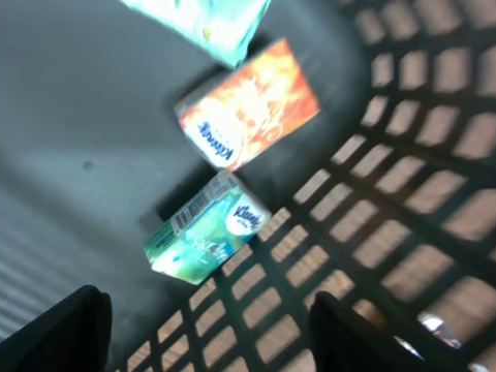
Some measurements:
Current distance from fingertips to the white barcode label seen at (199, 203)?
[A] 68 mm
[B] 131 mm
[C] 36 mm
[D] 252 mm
B
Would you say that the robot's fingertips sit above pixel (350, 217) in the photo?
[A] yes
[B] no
B
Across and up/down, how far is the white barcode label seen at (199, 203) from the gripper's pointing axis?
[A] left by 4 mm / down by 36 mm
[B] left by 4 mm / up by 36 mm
A
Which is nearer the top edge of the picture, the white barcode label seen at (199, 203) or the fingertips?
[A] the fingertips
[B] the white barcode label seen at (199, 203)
B
